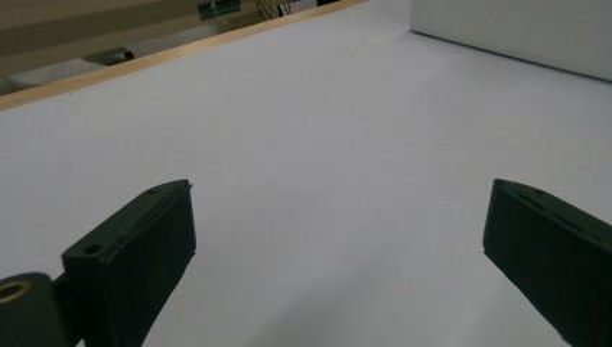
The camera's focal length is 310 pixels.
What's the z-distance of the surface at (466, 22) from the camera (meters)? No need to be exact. 0.36 meters
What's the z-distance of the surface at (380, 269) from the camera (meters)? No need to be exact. 0.16 meters
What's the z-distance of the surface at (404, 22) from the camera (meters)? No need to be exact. 0.45 meters
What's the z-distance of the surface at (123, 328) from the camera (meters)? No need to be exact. 0.06 meters
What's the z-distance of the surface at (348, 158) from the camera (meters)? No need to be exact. 0.22 meters
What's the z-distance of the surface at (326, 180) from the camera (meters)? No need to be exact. 0.21 meters
